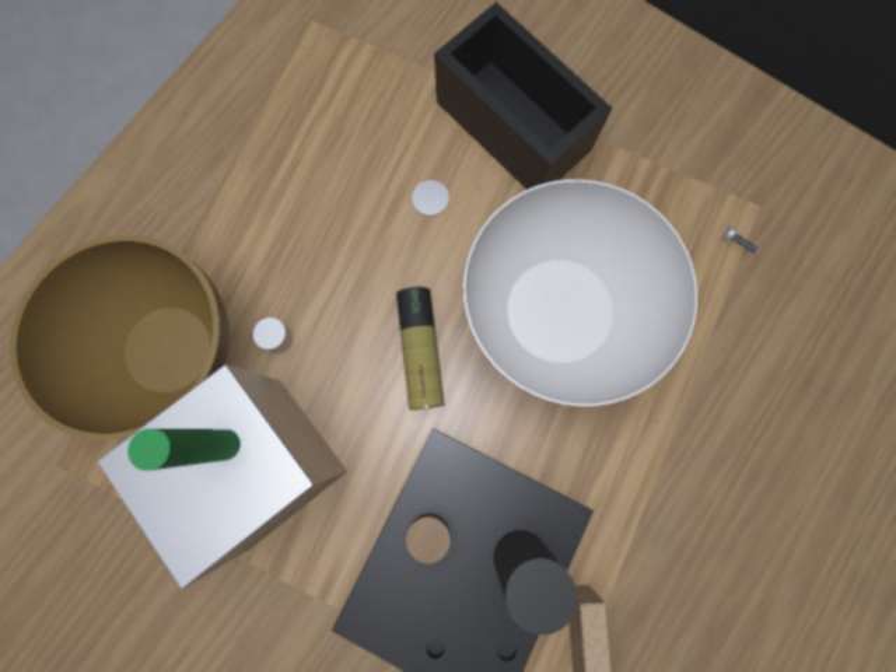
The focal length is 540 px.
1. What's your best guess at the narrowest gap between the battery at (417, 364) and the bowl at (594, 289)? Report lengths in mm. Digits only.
29
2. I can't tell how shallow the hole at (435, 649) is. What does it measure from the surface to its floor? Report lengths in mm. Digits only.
7
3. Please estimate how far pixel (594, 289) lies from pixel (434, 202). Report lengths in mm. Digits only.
114
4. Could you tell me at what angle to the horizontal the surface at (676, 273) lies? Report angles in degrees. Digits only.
74
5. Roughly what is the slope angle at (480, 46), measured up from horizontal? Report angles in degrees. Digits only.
90
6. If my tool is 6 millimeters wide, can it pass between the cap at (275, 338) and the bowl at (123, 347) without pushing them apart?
Yes.
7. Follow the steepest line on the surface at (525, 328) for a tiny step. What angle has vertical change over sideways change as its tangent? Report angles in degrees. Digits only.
0
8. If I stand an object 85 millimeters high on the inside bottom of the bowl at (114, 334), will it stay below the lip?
No.
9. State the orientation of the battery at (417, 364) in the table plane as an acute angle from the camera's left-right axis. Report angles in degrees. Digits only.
83
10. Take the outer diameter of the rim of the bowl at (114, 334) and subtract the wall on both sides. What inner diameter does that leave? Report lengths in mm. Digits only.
100
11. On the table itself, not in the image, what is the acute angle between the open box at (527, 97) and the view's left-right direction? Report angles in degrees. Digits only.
47
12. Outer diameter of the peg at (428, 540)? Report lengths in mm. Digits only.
23
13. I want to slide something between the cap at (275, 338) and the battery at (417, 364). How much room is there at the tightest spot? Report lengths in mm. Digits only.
66
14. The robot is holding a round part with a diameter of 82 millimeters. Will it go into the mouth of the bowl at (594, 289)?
Yes.
